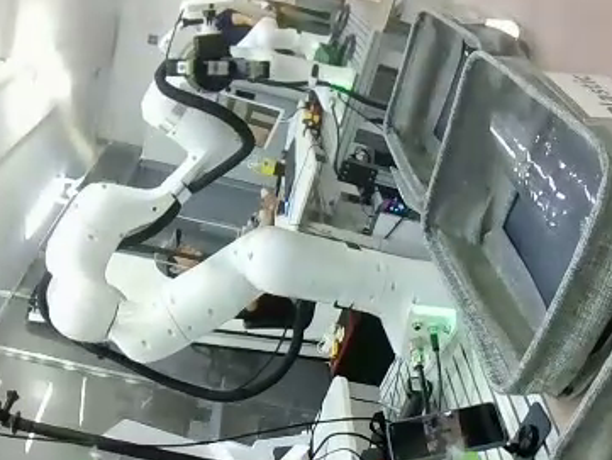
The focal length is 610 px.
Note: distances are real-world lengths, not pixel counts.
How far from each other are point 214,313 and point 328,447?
1.462 ft

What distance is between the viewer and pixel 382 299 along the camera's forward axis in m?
1.066

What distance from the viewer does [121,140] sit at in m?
5.606

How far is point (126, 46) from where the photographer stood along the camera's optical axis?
5.188m

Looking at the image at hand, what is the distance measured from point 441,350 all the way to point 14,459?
10.421ft

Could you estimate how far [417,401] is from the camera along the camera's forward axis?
3.434 feet

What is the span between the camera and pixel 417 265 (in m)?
1.079

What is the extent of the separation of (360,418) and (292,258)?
1.365 feet

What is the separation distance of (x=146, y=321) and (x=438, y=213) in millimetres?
561

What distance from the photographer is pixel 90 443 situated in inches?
27.38

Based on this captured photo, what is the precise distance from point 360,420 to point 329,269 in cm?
37.1

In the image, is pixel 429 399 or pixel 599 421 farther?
pixel 429 399

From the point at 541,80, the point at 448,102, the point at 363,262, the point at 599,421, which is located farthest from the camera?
the point at 363,262

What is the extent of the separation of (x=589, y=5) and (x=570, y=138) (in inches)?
6.41

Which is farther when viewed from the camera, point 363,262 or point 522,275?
point 363,262

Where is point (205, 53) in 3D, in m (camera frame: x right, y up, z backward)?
(-0.157, 0.288, -0.961)

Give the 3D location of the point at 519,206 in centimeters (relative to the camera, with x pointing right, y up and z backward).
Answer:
(23.6, 3.0, -65.6)

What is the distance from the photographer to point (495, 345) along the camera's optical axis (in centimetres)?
52.6

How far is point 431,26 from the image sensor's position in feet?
2.990

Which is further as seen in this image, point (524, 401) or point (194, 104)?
point (194, 104)

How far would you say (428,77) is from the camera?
947mm

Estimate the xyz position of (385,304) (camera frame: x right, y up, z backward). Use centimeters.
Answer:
(14.1, -12.9, -107.1)

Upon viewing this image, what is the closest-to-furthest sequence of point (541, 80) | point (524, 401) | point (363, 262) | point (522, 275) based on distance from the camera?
point (541, 80), point (522, 275), point (524, 401), point (363, 262)
